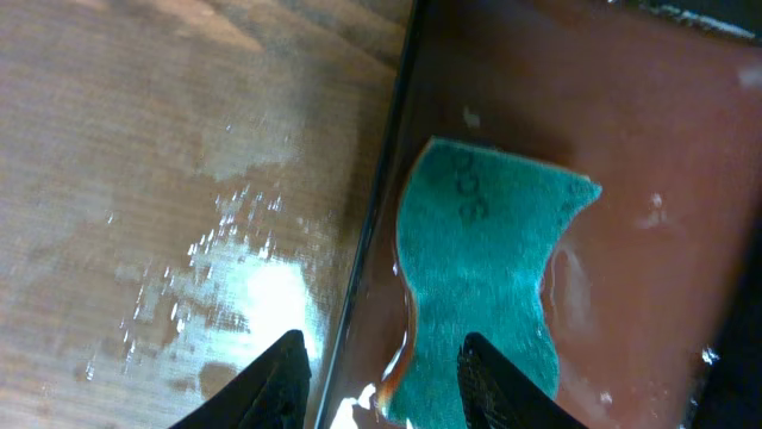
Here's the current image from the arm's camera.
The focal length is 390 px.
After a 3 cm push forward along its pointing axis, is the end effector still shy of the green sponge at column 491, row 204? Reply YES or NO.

YES

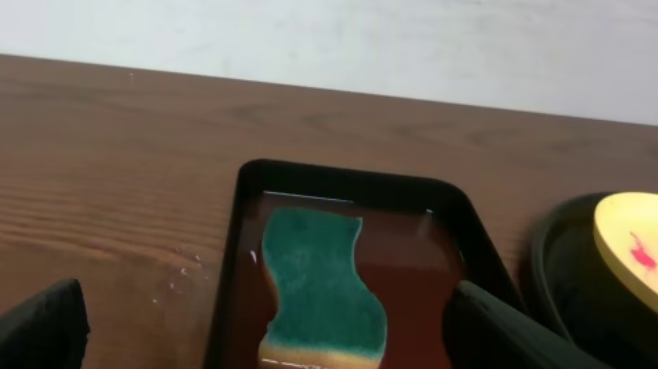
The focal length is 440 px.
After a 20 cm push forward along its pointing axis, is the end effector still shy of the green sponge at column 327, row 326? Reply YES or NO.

NO

